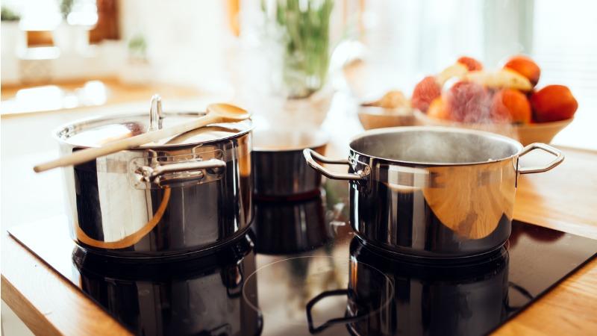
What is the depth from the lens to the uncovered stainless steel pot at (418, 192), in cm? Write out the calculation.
Opposite edges: (303, 156), (563, 156)
Physical size across the line of sight ≈ 28.1 cm
Size in pixels = 563 − 303 = 260 px
Focal length ≈ 520 px
Depth = focal length × physical size ÷ size in pixels = 520 × 28.1 ÷ 260 = 56.2 cm
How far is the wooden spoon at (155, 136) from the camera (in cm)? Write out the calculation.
Opposite edges: (32, 169), (247, 111)
Physical size across the line of sight ≈ 23.5 cm
Size in pixels = √((247 − 32)² + (169 − 111)²) = 223 px
Depth = focal length × physical size ÷ size in pixels = 520 × 23.5 ÷ 223 = 54.8 cm
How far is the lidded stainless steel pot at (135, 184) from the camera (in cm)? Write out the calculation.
Opposite edges: (65, 177), (252, 177)
Physical size across the line of sight ≈ 20.3 cm
Size in pixels = 252 − 65 = 187 px
Depth = focal length × physical size ÷ size in pixels = 520 × 20.3 ÷ 187 = 56.4 cm
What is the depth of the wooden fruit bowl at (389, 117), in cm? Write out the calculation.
Opposite edges: (358, 117), (415, 118)
Physical size across the line of sight ≈ 11.9 cm
Size in pixels = √((415 − 358)² + (118 − 117)²) = 57 px
Depth = focal length × physical size ÷ size in pixels = 520 × 11.9 ÷ 57 = 108.6 cm
